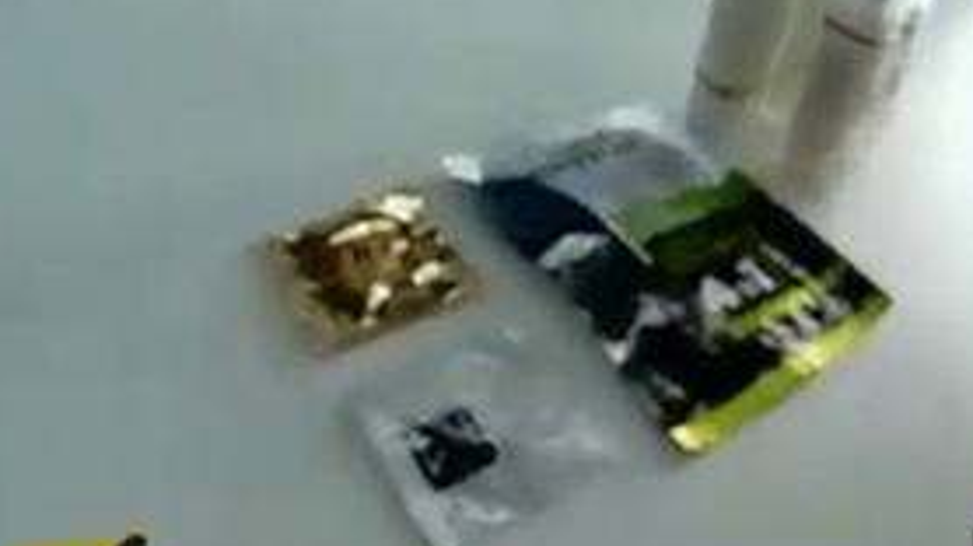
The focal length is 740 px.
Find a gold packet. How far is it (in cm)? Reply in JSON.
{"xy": [365, 271], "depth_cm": 26.4}
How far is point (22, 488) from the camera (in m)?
0.180
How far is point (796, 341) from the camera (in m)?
0.254
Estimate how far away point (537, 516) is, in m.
0.200
